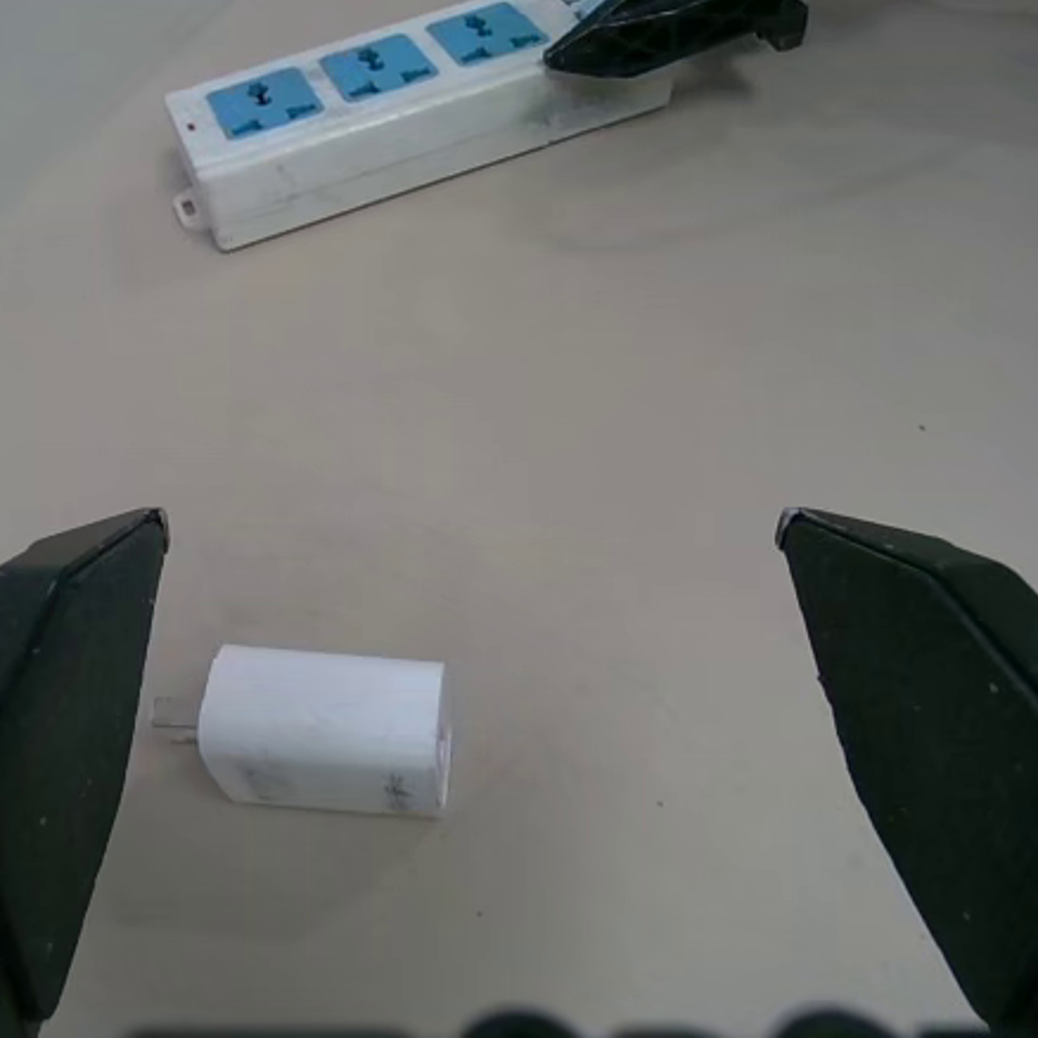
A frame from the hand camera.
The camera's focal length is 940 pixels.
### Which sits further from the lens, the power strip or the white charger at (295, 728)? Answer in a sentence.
Looking at the white charger at (295, 728) and the power strip, the one further back is the power strip.

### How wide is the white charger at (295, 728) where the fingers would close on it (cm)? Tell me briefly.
In reality, the white charger at (295, 728) is 3.3 centimetres wide.

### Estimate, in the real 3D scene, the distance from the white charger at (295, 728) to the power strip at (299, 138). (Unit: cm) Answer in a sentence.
The straight-line distance between the white charger at (295, 728) and the power strip at (299, 138) is 19.5 centimetres.

